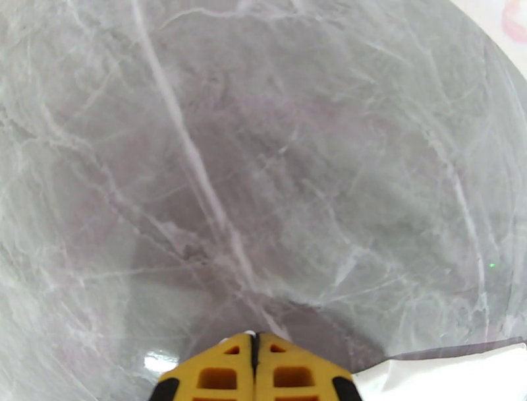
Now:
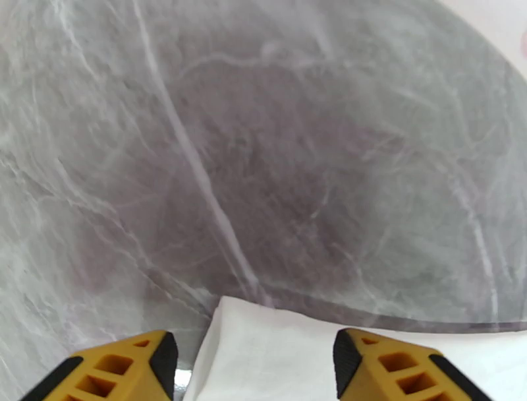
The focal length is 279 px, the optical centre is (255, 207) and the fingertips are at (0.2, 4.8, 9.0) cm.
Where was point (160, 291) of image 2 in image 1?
[128, 227]
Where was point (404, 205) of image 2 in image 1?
[377, 148]
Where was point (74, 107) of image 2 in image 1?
[63, 57]
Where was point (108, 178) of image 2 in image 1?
[88, 116]
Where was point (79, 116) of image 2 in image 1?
[67, 64]
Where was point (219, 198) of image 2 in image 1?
[190, 131]
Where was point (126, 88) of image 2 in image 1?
[112, 37]
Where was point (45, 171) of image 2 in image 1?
[31, 116]
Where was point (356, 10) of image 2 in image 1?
out of view
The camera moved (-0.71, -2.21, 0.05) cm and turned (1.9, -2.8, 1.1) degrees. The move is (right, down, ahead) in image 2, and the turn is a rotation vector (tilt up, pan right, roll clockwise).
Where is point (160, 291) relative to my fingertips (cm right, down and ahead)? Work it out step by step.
Same point in image 1: (128, 227)
Lens distortion: too large to triangulate
Depth by eye ~ 10.5 cm
Right of the camera ~ -3.9 cm
Down from the camera ~ 3.5 cm
From the fingertips = (right, down, depth) - fingertips = (-3.9, 3.5, 10.5) - (0.2, 4.8, 9.0) = (-4.1, -1.3, 1.5) cm
Between the fingers? no
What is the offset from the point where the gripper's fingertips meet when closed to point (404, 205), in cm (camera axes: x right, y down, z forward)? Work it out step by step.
Same point in image 1: (377, 148)
Lens distortion: too large to triangulate
Depth by eye ~ 10.7 cm
Right of the camera ~ 6.4 cm
Down from the camera ~ -0.1 cm
From the fingertips = (right, down, depth) - fingertips = (6.4, -0.1, 10.7) - (0.2, 4.8, 9.0) = (6.2, -4.9, 1.7) cm
Between the fingers? no
